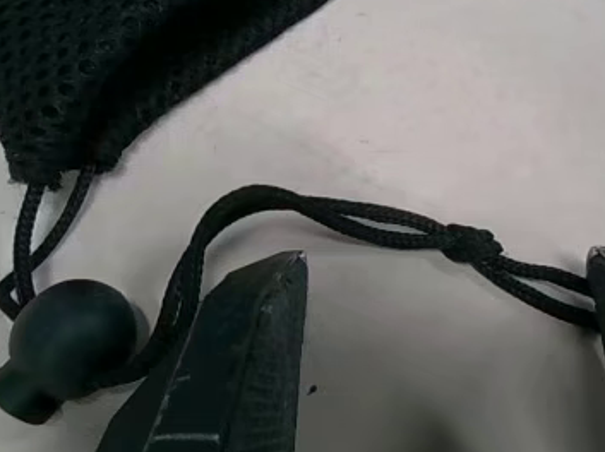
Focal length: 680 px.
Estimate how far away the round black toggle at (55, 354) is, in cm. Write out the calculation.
Real span ≈ 2.2 cm
Opposite edges: (1, 409), (119, 291)
Span in the image = √((119 - 1)² + (409 - 291)²) = 167 px
Distance = focal length × real span / span in the image = 680 × 2.2 / 167 = 9.0 cm
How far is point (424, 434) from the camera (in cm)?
9.6
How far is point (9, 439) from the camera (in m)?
0.094
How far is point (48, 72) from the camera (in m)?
0.108
